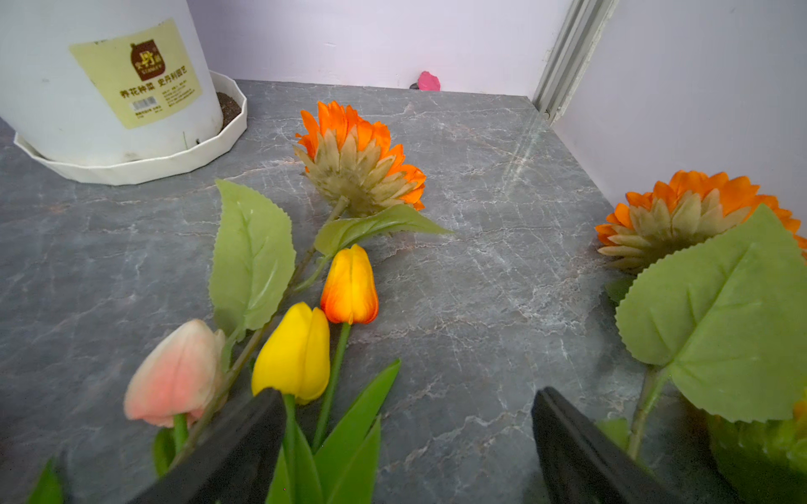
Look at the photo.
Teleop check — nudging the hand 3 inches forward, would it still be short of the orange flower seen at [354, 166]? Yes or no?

yes

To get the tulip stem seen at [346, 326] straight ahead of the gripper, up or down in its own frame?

down

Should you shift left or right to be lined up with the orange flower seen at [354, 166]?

left

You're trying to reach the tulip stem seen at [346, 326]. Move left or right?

left

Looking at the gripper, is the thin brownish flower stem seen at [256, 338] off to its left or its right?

left

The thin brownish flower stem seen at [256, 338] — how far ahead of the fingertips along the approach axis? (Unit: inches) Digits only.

1.9

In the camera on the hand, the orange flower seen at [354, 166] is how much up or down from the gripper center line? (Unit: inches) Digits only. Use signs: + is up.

1.9

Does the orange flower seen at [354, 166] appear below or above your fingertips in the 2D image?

above

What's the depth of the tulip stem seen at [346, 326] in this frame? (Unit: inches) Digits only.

6.2

